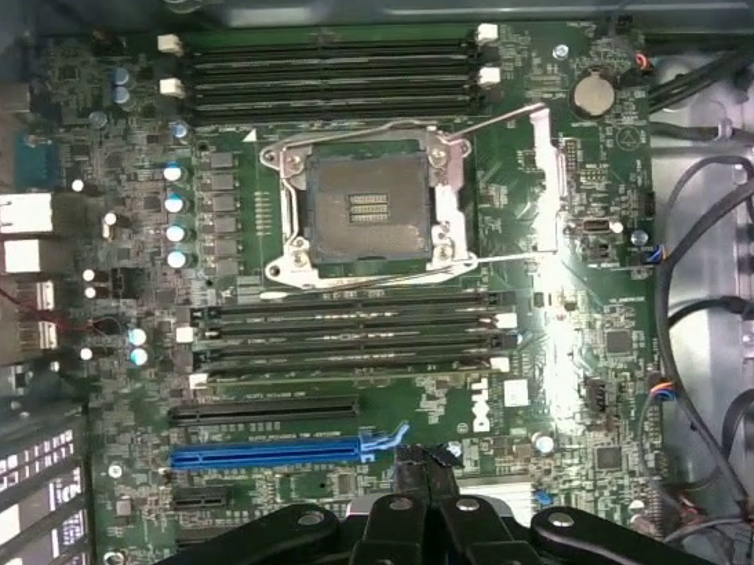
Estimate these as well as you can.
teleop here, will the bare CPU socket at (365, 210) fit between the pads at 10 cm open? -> Yes.
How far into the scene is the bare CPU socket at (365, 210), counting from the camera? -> The bare CPU socket at (365, 210) sits about 26.4 cm away.
